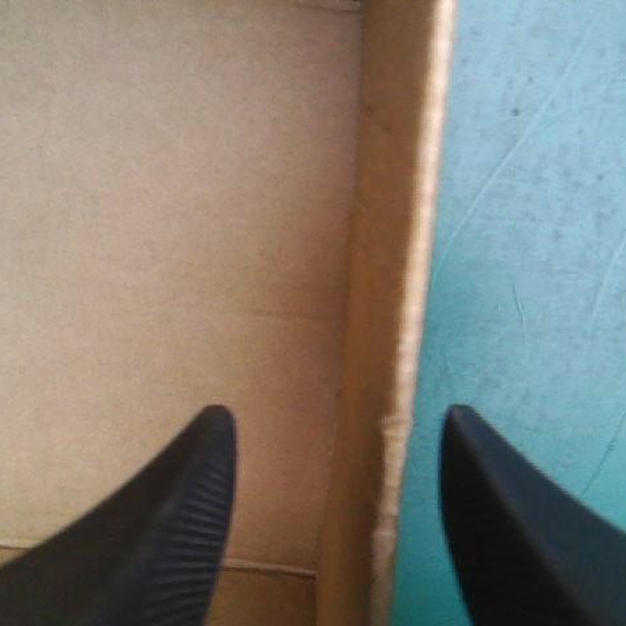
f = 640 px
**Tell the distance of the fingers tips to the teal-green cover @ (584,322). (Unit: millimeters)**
108 mm

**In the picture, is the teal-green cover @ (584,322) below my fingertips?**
no

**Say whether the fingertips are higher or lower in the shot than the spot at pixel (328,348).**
lower

